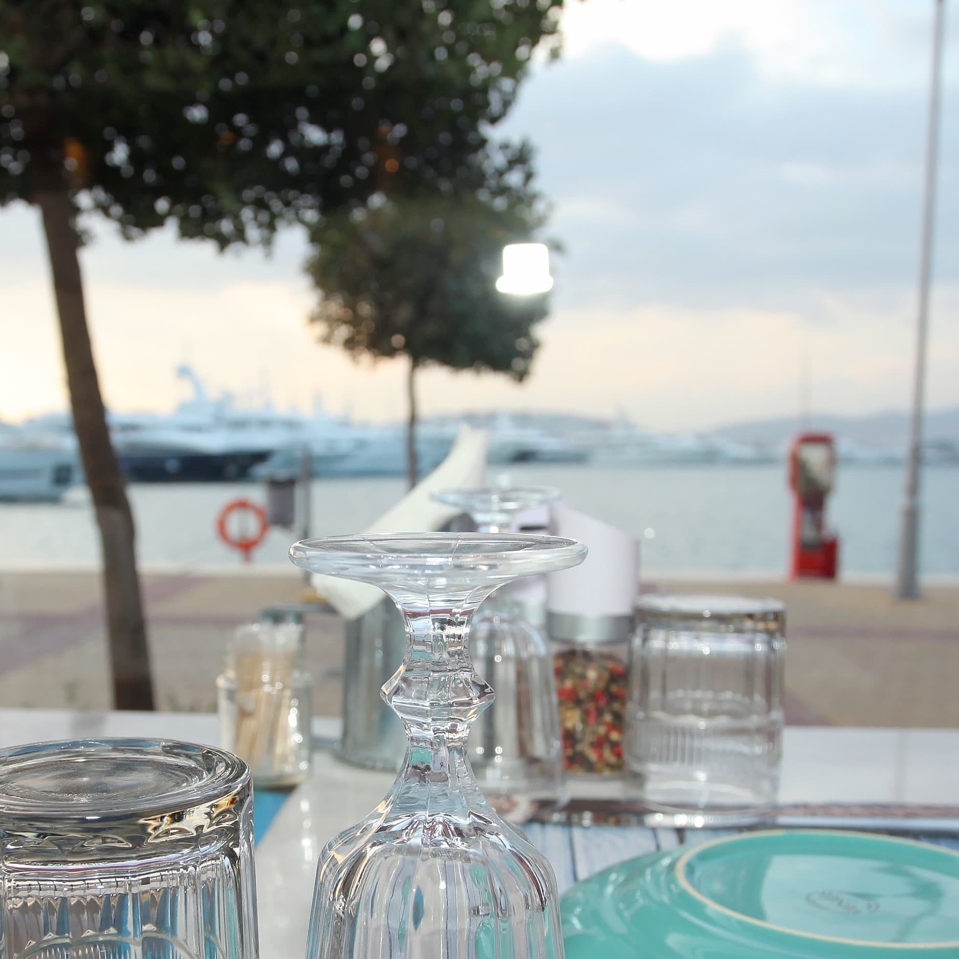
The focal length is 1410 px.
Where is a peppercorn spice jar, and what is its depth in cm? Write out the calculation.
Position in the image: (592, 641)
Opposite edges: (592, 771), (594, 518)
Size in the image = √((594 − 592)² + (771 − 518)²) = 253 px
True size ≈ 12.6 cm
Distance from the camera = focal length × true size / size in the image = 1410 × 12.6 / 253 = 70.2 cm
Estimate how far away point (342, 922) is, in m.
0.359
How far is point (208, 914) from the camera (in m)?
0.344
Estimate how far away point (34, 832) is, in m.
0.321
